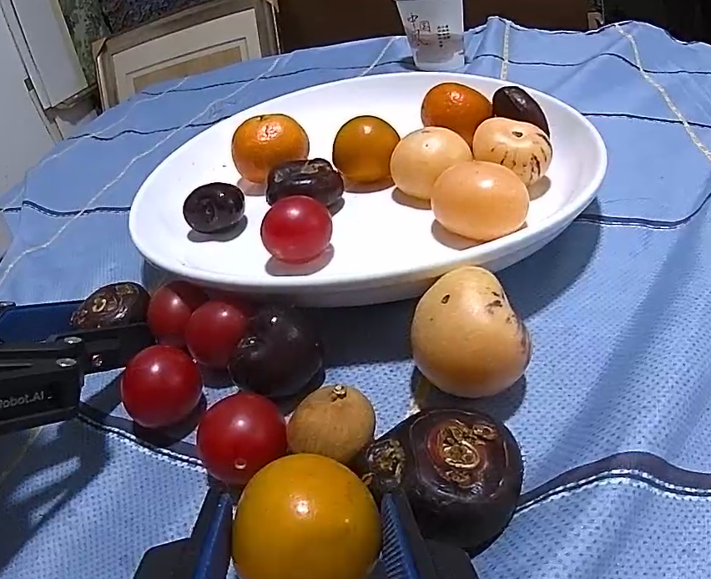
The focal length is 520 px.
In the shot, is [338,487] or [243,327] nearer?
[338,487]

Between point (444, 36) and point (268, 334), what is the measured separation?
42.8 cm

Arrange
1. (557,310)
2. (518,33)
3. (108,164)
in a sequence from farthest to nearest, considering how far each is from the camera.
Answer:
(518,33), (108,164), (557,310)

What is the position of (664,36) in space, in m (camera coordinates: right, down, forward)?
(0.410, -0.351, 0.532)

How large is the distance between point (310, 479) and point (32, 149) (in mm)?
1639

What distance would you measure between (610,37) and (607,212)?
0.438m

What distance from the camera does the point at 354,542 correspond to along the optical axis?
0.103 m

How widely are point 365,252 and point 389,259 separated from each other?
1.3 cm

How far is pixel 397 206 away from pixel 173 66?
142.5cm

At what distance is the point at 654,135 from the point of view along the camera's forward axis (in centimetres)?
32.0

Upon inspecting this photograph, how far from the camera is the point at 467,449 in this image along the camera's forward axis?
0.430ft

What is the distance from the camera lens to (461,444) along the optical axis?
13.2cm

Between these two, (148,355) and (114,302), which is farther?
(114,302)

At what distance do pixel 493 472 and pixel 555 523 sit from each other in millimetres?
22

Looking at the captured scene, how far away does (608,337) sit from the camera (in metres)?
0.180

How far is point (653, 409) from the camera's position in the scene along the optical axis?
0.450 ft

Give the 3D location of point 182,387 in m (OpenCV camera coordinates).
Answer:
(-0.061, 0.034, 0.171)

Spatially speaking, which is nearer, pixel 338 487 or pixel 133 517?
pixel 338 487

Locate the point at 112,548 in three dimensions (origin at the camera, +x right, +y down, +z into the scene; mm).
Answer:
(-81, 84, 141)

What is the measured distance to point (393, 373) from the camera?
18.5 cm

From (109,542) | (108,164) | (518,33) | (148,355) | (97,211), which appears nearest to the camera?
(109,542)

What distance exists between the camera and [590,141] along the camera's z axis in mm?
242

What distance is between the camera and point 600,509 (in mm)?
118
